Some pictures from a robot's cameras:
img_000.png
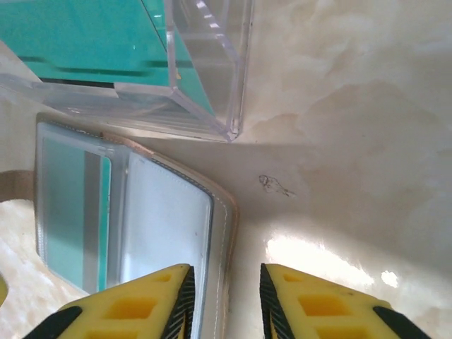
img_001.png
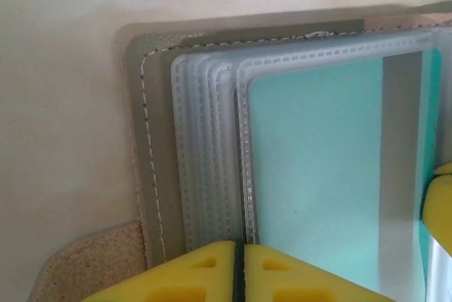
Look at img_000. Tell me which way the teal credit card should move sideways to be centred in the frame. right
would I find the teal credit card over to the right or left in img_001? right
